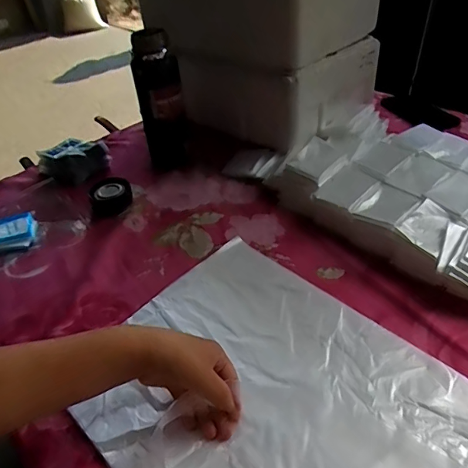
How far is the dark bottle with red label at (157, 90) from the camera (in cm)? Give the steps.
Endpoints: (145, 28), (175, 167)
Actual span ≈ 24.7 cm
Span in pixels = √((175 − 145)² + (167 − 28)²) = 142 px
Focal length ≈ 440 px
Depth = focal length × actual span ÷ span in pixels = 440 × 24.7 ÷ 142 = 76.5 cm
